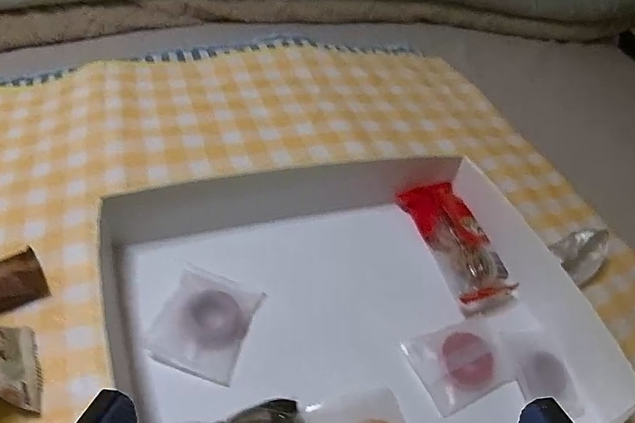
A crop window starts centred on the image; to bring it closer to the red snack pack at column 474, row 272, should it slide left or right?

Right.

Would pulling the red snack pack to the left bring it closer to the centre of the photo?

Yes.

